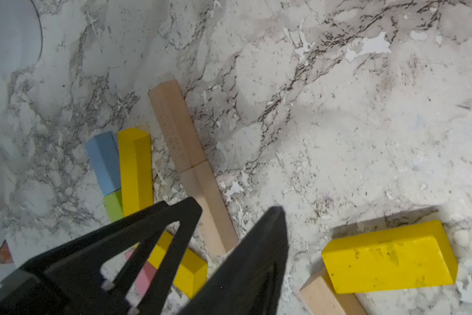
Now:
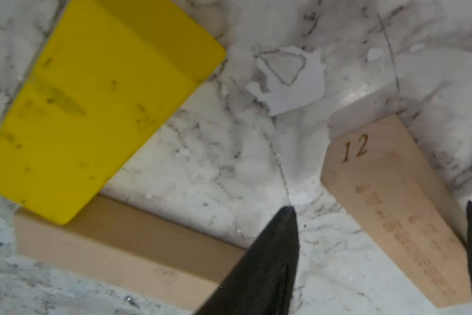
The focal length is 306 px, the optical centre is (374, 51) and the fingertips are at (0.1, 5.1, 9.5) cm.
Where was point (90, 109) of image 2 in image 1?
[401, 265]
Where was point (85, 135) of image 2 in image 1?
[389, 271]
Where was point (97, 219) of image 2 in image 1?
[348, 302]
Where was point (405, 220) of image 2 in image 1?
out of view
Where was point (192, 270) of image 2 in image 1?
out of view
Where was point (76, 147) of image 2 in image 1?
[381, 272]
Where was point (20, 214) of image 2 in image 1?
[324, 278]
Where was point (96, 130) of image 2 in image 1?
[396, 273]
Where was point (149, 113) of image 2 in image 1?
[425, 281]
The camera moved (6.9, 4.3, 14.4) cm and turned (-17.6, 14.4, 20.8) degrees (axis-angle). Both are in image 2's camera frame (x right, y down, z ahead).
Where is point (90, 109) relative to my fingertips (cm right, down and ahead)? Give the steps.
Match in image 1: (401, 265)
Lens distortion: small
Corrected for the turn = (401, 265) rotated by (17.6, -14.4, -20.8) degrees = (374, 140)
Parallax in x = 374 - 90 = 284 px
Pixels from centre = 374 - 374 = 0 px
Depth = (focal length * move right - pixels from centre * move ahead) / parallax = (306 * 6.9 - 0 * 14.4) / 284 = (2111.4 - 0) / 284 = 2111.4 / 284 = 7.4 cm
Right of the camera = (x - centre x) * depth / focal length = (90 - 374) * 7.4 / 306 = -6.9 cm
Down from the camera = (y - centre y) * depth / focal length = (109 - 51) * 7.4 / 306 = 1.4 cm
From the fingertips = (right, down, depth) - fingertips = (-6.9, 1.4, 7.4) - (0.1, 5.1, 9.5) = (-7.0, -3.7, -2.1) cm
Would the fingertips close on that exact spot? no
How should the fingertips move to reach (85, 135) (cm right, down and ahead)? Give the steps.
Match in image 1: (389, 271)
Lens distortion: small
Corrected for the turn = (389, 271) rotated by (17.6, -14.4, -20.8) degrees = (367, 148)
Parallax in x = 367 - 85 = 282 px
Pixels from centre = 367 - 374 = -7 px
Depth = (focal length * move right - pixels from centre * move ahead) / parallax = (306 * 6.9 - (-7) * 14.4) / 282 = (2111.4 - (-100.8)) / 282 = 2212.2 / 282 = 7.8 cm
Right of the camera ~ -7.4 cm
Down from the camera ~ 2.0 cm
From the fingertips = (right, down, depth) - fingertips = (-7.4, 2.0, 7.8) - (0.1, 5.1, 9.5) = (-7.5, -3.1, -1.7) cm
Would the fingertips close on that exact spot? no
